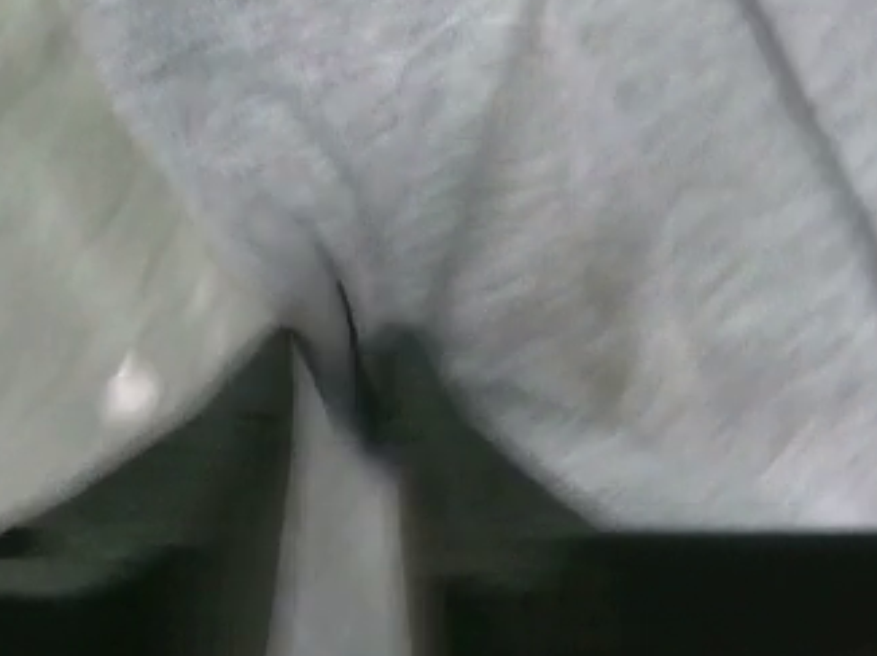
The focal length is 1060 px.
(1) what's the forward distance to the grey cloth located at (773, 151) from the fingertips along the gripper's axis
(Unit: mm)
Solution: The forward offset of the grey cloth located at (773, 151) from the gripper's fingertips along the gripper's axis is 25 mm.
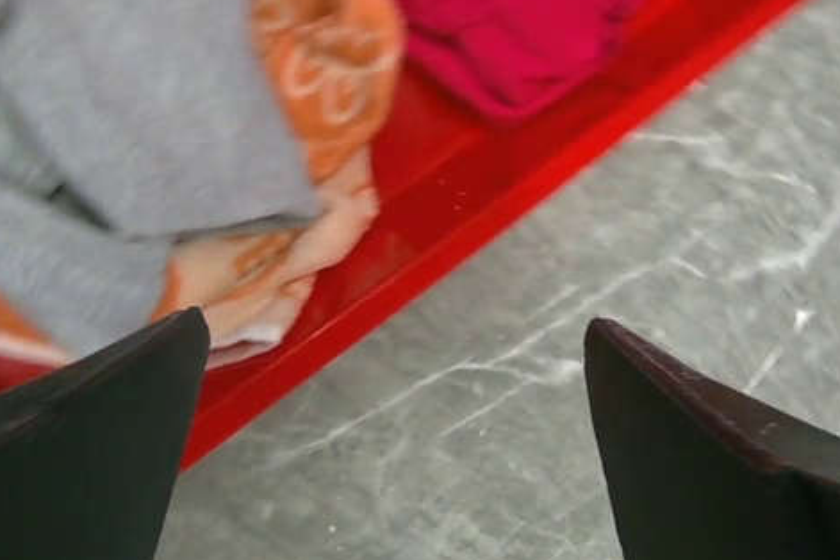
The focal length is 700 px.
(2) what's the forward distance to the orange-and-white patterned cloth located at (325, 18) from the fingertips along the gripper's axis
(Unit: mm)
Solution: The forward offset of the orange-and-white patterned cloth located at (325, 18) from the gripper's fingertips along the gripper's axis is 172 mm.
